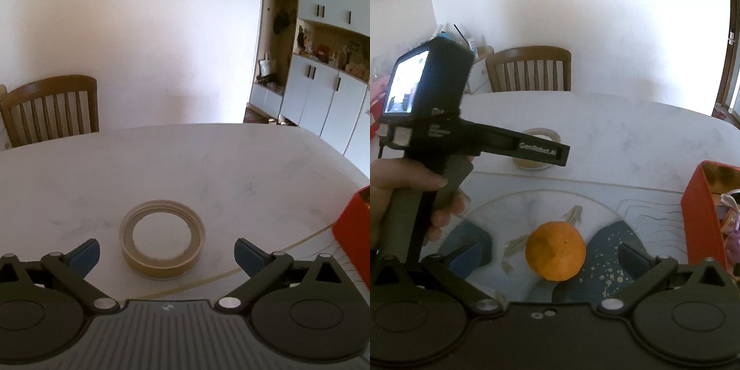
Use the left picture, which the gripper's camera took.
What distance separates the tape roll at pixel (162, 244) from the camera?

17.5 centimeters

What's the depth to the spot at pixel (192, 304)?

6.0 centimeters

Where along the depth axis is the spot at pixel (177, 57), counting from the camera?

87.3 centimeters

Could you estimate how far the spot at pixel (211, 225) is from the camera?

22.1 centimeters

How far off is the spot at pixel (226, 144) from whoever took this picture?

36.1 centimeters

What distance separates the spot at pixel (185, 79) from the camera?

96.2 centimeters

